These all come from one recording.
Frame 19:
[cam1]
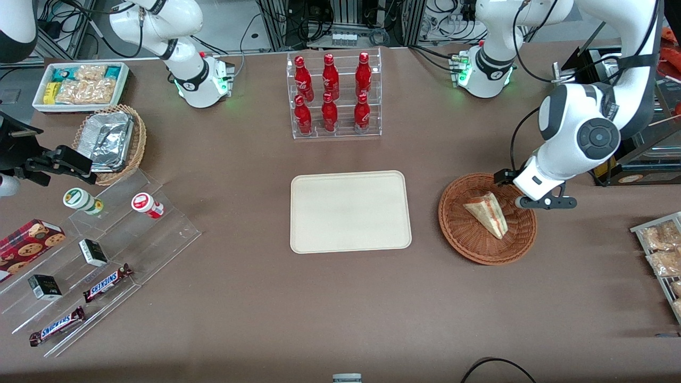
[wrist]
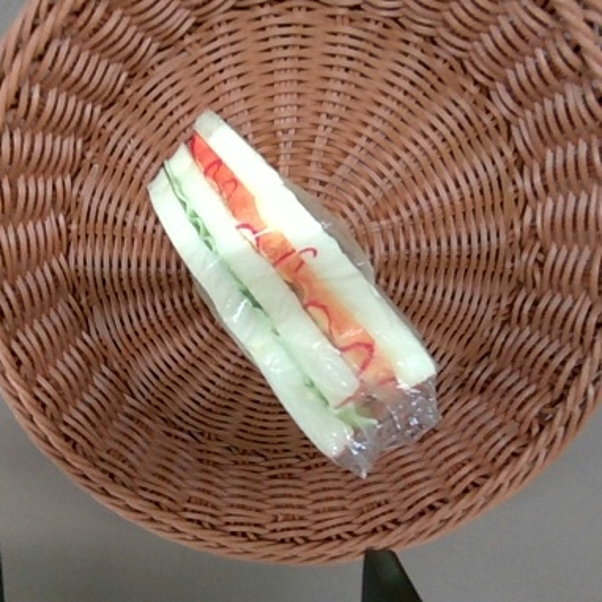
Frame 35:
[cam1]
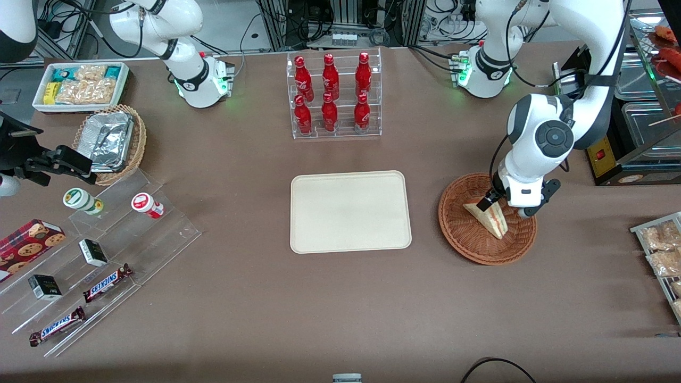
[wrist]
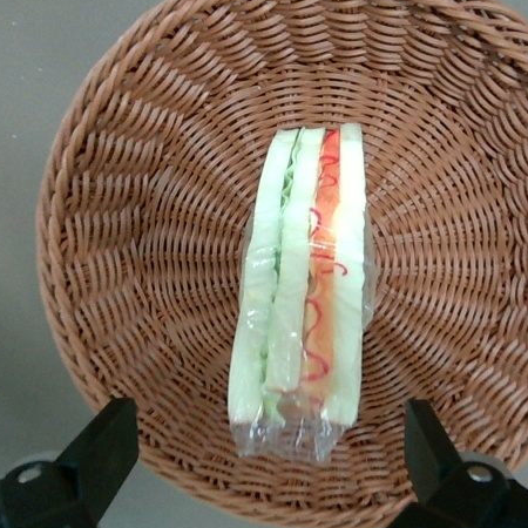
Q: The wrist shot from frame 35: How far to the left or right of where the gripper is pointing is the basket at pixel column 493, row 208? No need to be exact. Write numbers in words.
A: Right: twelve centimetres.
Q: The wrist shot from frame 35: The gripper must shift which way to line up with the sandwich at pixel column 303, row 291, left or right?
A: Right.
